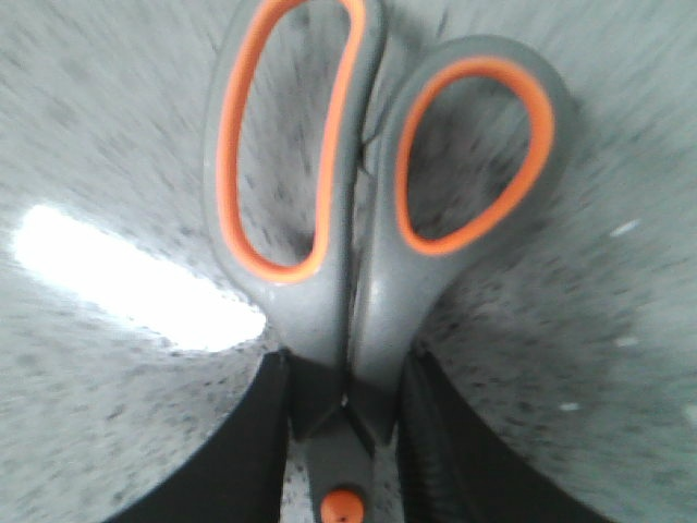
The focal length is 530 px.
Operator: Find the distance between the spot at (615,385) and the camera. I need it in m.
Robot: About 0.156 m.
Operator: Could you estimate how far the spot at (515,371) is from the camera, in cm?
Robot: About 15.5 cm.
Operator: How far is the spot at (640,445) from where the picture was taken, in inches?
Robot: About 6.1 in.
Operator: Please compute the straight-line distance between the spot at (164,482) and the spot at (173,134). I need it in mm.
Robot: About 107 mm.
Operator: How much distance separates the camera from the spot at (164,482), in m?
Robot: About 0.068 m.
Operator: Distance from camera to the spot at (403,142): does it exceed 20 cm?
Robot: Nope.
